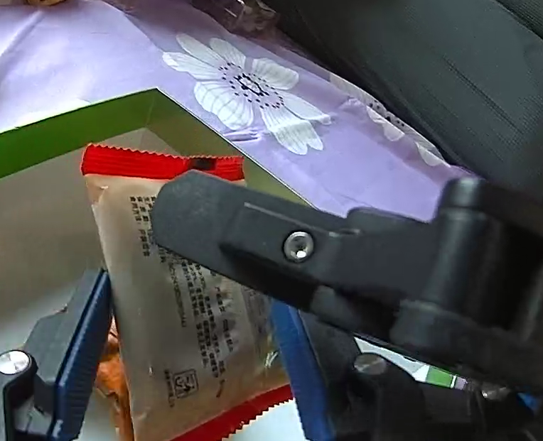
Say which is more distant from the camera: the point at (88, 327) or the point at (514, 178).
the point at (514, 178)

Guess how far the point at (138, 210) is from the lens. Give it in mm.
116 mm

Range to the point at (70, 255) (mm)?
248 mm

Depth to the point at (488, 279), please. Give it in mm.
42 mm

